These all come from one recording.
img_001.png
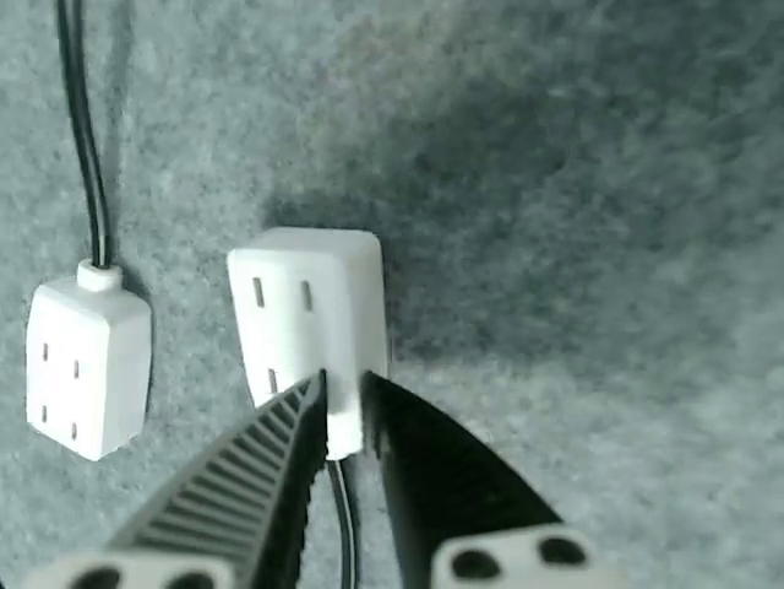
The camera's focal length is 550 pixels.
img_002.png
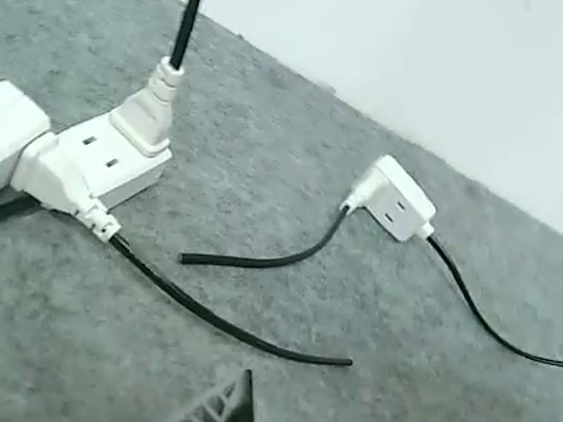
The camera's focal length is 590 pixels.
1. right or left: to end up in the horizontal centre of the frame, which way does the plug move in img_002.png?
Left.
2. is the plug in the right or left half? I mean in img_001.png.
Left.
